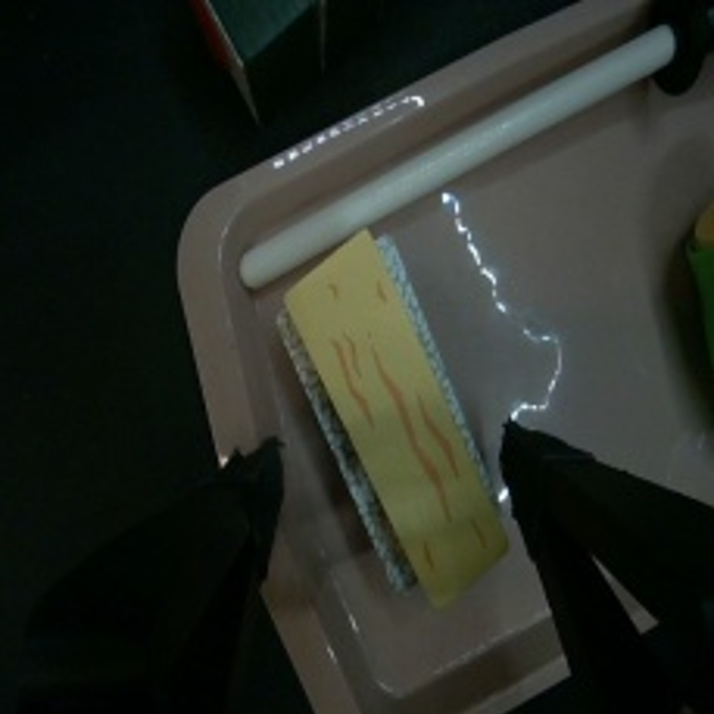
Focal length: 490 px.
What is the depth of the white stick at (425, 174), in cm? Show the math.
Actual size ≈ 13.9 cm
Edges: (242, 274), (674, 38)
Size in pixels = √((674 − 242)² + (274 − 38)²) = 492 px
Distance from the camera = focal length × actual size ÷ size in pixels = 490 × 13.9 ÷ 492 = 13.8 cm
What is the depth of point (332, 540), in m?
0.155
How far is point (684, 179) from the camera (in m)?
0.163
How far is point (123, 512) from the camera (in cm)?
14.8
